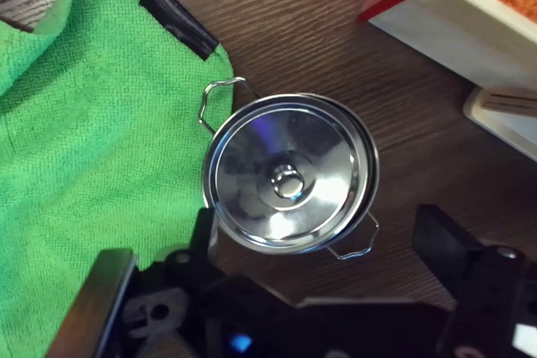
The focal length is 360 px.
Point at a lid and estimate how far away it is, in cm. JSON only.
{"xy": [285, 169], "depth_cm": 19.4}
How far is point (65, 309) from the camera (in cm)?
26.7
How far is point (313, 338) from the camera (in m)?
0.077
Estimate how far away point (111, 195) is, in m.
0.240
